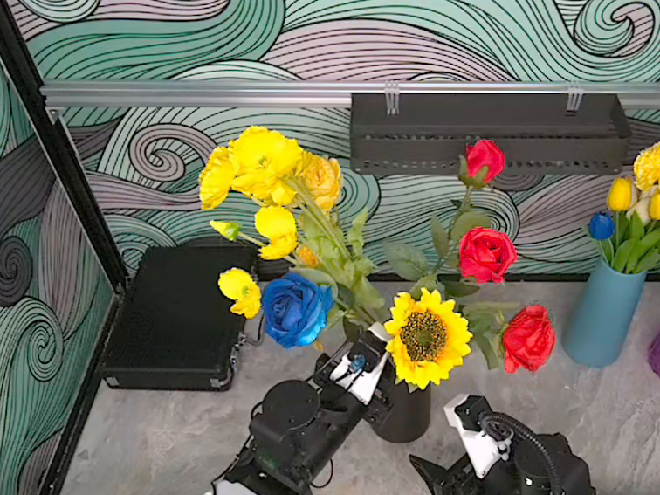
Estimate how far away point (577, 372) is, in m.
1.09
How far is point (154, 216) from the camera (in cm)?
117.0
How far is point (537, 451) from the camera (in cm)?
58.4
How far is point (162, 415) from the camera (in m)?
1.04
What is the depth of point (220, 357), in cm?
104.6
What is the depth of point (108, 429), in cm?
102.1
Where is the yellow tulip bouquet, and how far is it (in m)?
(631, 234), 0.891 m
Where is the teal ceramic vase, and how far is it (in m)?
(601, 323), 1.041 m
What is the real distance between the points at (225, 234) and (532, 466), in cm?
37.3
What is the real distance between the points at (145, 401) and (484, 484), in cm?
61.5
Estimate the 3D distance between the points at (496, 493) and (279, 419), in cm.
26.7
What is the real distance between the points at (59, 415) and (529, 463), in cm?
82.3
